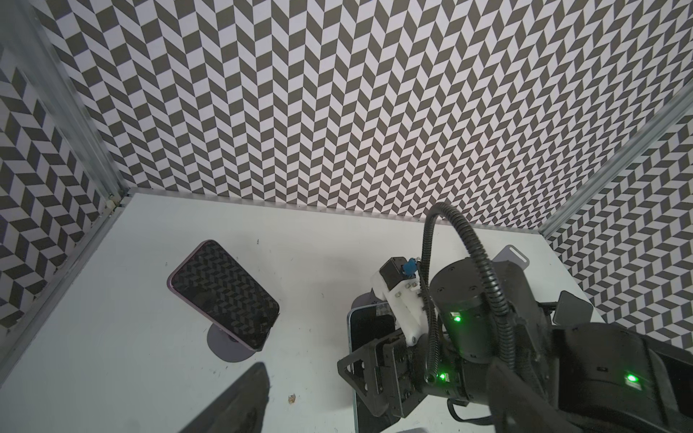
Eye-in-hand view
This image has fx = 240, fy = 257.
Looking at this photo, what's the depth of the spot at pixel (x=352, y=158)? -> Around 555 millimetres
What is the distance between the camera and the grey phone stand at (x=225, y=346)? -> Around 370 millimetres
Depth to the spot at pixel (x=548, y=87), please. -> Around 508 millimetres
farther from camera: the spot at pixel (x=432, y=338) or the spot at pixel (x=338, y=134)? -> The spot at pixel (x=338, y=134)
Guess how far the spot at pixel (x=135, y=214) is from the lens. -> Around 469 millimetres
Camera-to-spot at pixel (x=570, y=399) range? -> Around 168 millimetres
